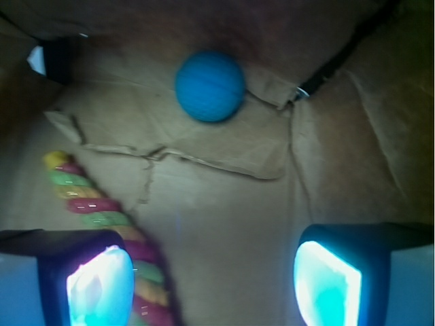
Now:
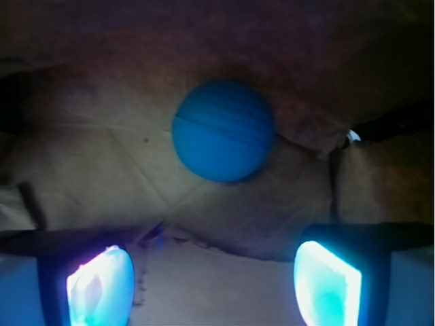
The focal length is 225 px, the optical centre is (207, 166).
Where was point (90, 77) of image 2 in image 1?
[123, 47]
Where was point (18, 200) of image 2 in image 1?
[69, 121]
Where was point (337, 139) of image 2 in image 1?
[289, 94]
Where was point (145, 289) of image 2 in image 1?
[149, 191]
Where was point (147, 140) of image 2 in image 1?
[158, 95]
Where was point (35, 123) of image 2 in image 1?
[80, 79]
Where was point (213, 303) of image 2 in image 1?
[196, 204]
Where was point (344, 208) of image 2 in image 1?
[296, 147]
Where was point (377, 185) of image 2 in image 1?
[318, 128]
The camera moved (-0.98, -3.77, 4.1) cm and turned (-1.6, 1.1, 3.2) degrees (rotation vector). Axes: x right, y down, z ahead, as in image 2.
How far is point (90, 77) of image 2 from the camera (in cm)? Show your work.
Same point in image 1: (123, 47)
Lens distortion: small
Corrected for the turn = (123, 47) rotated by (1.6, -1.1, -3.2) degrees = (110, 43)
Parallax in y = 43 - 77 = -34 px
Pixels from centre = 43 - 166 = -123 px
Depth = (focal length · move down - pixels from centre · move ahead) / parallax = (225 · (-3.77) - (-123) · 4.1) / (-34) = (-848.25 - (-504.3)) / (-34) = -343.95 / (-34) = 10.1 cm
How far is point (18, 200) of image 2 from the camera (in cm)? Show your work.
Same point in image 1: (69, 121)
Lens distortion: too large to triangulate
Depth by eye ≈ 8.0 cm
